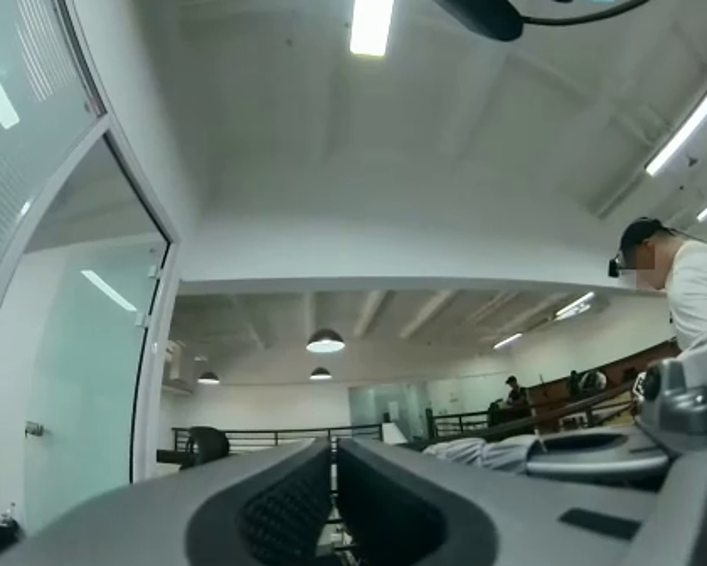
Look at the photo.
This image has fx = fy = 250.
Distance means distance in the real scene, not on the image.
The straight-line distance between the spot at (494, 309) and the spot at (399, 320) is 232.5 cm.
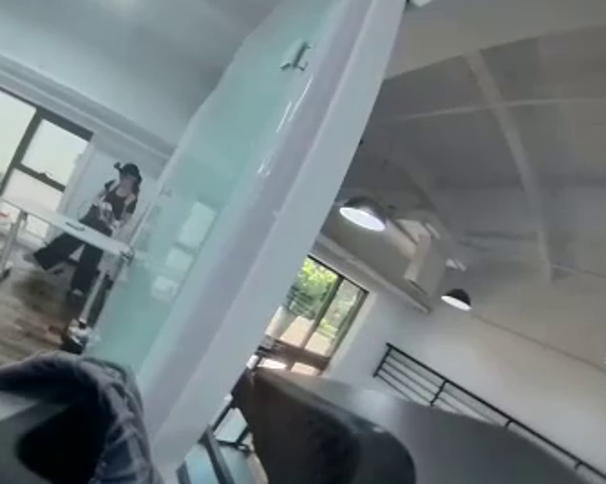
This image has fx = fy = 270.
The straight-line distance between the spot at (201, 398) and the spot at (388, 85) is 288.2 cm.
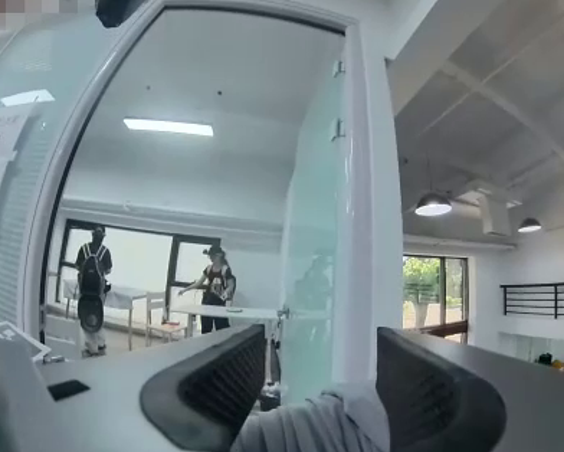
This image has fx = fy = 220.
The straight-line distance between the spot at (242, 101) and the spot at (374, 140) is 249.6 cm.
